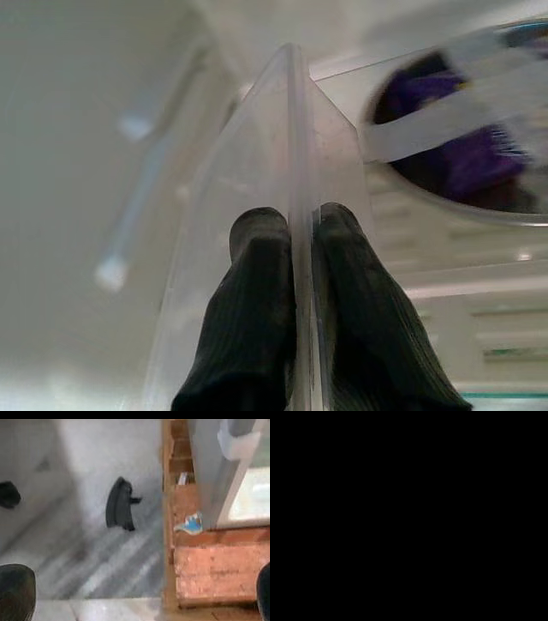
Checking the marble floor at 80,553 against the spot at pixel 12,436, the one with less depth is the marble floor at 80,553.
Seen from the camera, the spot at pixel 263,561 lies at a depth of 0.612 meters.
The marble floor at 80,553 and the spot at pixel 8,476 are 0.272 meters apart.
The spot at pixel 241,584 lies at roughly 0.605 meters from the camera.
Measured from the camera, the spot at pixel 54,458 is 0.881 meters away.
